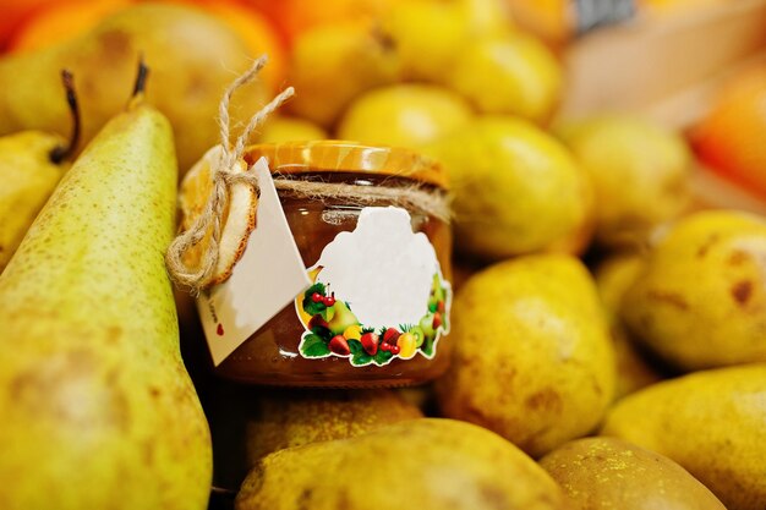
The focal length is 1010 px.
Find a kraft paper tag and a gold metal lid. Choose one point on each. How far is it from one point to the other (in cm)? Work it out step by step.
Kraft paper tag: pixel (253, 278), depth ~ 29.4 cm
Gold metal lid: pixel (348, 159), depth ~ 29.6 cm
Offset across the image ~ 4.4 cm
Depth offset = 29.6 - 29.4 = 0.2 cm
Straight-line distance = sqrt(offset across the image**2 + depth offset**2) = sqrt(4.4**2 + 0.2**2) = 4.4 cm
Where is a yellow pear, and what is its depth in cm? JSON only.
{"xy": [529, 352], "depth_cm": 35.3}
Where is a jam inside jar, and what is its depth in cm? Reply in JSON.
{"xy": [355, 273], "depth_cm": 29.5}
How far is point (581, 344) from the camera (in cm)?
36.1
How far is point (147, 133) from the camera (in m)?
0.333
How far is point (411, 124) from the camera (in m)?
0.441
